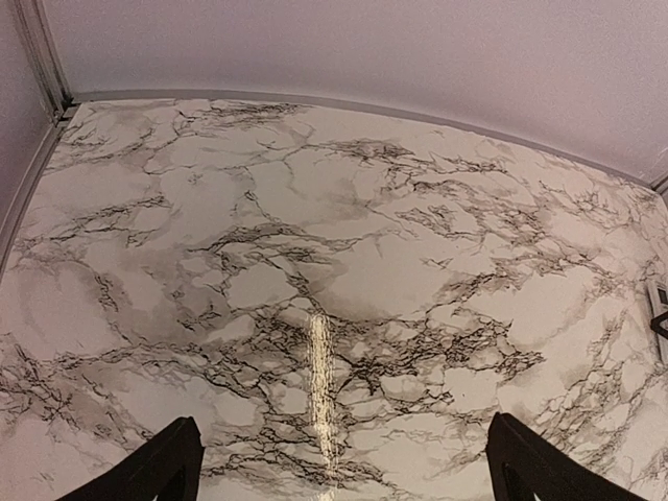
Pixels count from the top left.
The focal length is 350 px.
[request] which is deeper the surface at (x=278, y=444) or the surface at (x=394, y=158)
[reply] the surface at (x=394, y=158)
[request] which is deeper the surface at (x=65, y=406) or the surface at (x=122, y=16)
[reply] the surface at (x=122, y=16)
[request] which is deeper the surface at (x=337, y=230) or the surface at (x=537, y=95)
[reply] the surface at (x=537, y=95)
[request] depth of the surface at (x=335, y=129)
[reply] 40.0cm
